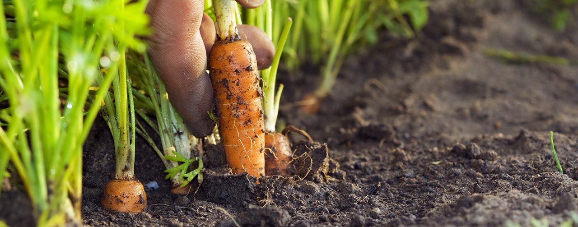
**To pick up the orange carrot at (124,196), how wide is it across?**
approximately 1.9 centimeters

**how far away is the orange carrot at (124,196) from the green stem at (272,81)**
approximately 9.6 centimeters

